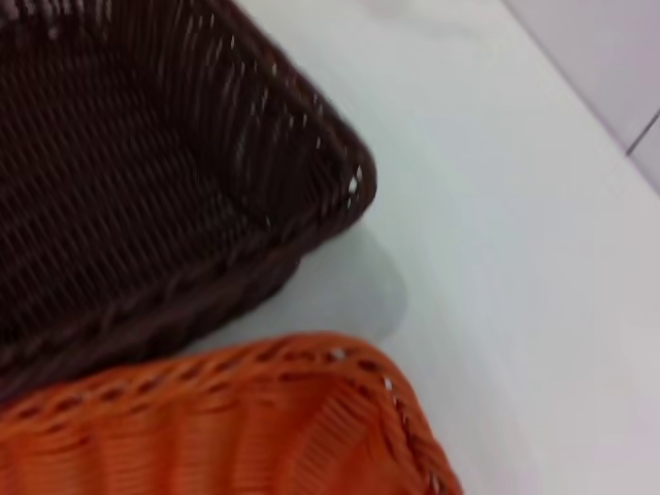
(1) In this picture, how far from the camera is the surface at (x=566, y=190), in millimeters?
Solution: about 417 mm
(2) Quick one: depth of the surface at (x=256, y=101), in millimeters?
Solution: about 318 mm
(3) Please compute the straight-line distance between the surface at (x=566, y=190) and the surface at (x=633, y=172). Use millimeters.
Solution: about 60 mm
(4) distance from camera to the surface at (x=633, y=172), in millimeters?
Solution: about 439 mm
